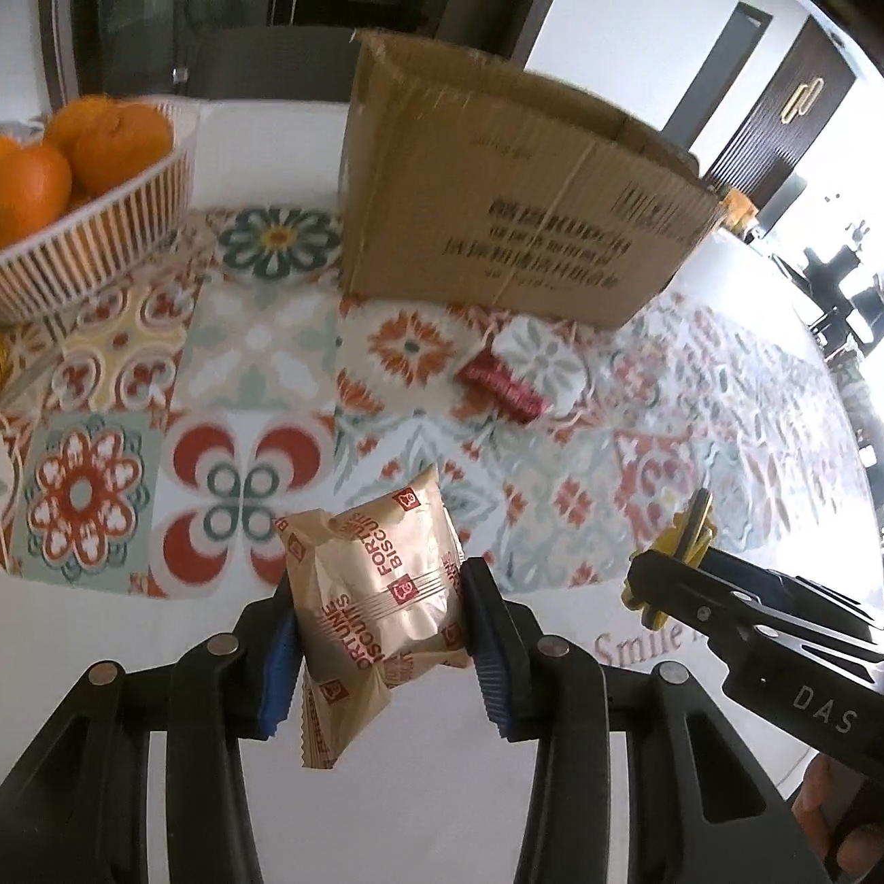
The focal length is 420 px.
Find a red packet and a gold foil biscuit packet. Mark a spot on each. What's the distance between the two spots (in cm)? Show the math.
Red packet: at (500, 383), depth ≈ 23.1 cm
Gold foil biscuit packet: at (376, 599), depth ≈ 8.8 cm
Offset in the image plane ≈ 10.1 cm
Depth offset = 23.1 − 8.8 = 14.3 cm
Total distance = √(offset in the image plane² + depth offset²) = √(10.1² + 14.3²) = 17.5 cm
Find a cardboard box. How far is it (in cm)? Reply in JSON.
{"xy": [500, 225], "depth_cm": 20.0}
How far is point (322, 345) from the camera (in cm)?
23.9
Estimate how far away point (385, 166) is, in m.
0.16
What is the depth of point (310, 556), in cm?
9.2
